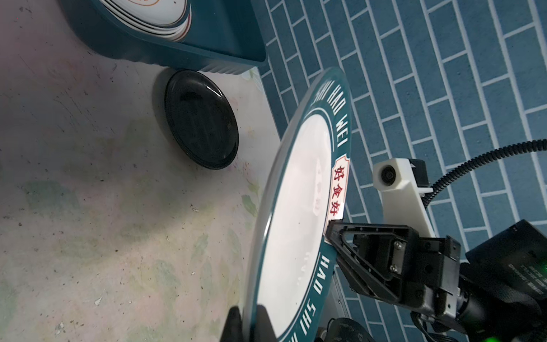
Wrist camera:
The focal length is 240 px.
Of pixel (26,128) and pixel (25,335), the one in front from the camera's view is pixel (25,335).
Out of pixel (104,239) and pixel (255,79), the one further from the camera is pixel (255,79).
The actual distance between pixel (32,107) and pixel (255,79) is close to 44.5 cm.
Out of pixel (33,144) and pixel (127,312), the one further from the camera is pixel (127,312).
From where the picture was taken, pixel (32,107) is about 19.7 cm away.
